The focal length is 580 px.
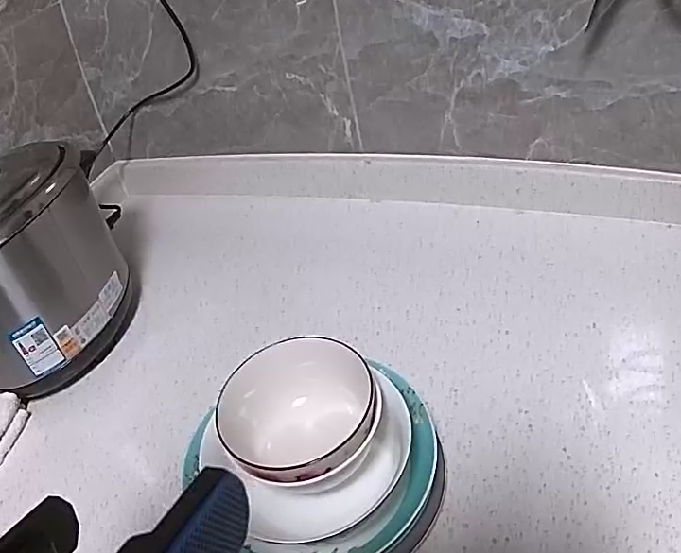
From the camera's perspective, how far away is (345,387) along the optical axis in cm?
40.1

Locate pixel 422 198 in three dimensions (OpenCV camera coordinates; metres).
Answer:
(0.100, -0.097, 0.704)

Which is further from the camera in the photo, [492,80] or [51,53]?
[51,53]

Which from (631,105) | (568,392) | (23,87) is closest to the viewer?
(568,392)

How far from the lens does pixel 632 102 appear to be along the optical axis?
1.731ft

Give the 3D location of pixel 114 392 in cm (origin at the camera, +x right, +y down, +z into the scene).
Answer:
(-24.5, 11.7, 57.3)

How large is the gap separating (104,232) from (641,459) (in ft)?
1.93

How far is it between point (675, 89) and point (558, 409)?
354mm

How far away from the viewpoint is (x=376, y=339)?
547mm

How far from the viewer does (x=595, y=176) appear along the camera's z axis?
589mm

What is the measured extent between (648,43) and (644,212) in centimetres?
20.1

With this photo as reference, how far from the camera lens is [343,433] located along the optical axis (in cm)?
38.8

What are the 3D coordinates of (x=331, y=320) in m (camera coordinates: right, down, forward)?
(-0.009, 0.045, 0.582)

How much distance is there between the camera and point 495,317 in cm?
53.5

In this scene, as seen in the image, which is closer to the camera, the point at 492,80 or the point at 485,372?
the point at 485,372

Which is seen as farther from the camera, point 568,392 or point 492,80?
point 492,80

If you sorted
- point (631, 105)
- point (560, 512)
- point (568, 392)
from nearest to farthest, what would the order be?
point (560, 512) → point (568, 392) → point (631, 105)

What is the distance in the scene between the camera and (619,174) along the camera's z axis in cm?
57.8

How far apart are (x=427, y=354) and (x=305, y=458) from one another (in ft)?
0.57

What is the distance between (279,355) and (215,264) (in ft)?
1.05

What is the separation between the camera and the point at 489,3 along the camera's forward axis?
52.7 centimetres

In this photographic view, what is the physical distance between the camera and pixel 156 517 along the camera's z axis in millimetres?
446

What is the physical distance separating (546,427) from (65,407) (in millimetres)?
494
